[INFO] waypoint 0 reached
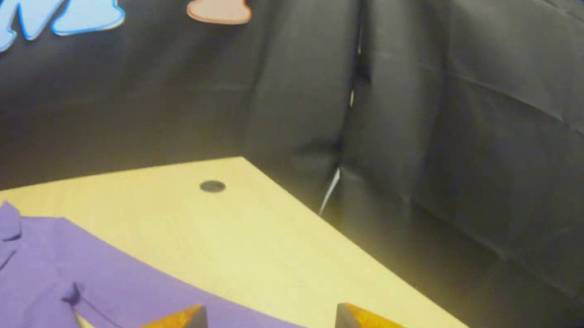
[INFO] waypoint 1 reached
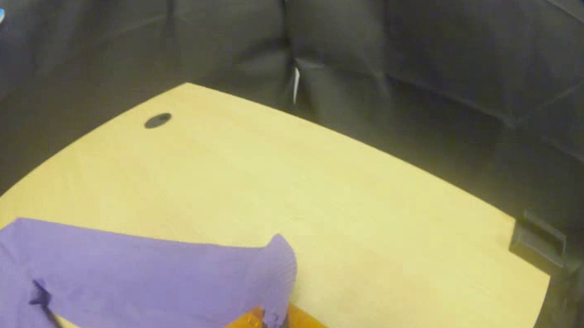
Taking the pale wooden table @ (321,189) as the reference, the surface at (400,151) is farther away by thirty-five centimetres.
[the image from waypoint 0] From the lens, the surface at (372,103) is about sixty-two centimetres away.
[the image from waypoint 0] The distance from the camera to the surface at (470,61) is forty-five centimetres.
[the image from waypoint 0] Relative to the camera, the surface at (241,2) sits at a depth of forty-eight centimetres.
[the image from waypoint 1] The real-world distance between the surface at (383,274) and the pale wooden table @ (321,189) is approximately eleven centimetres.
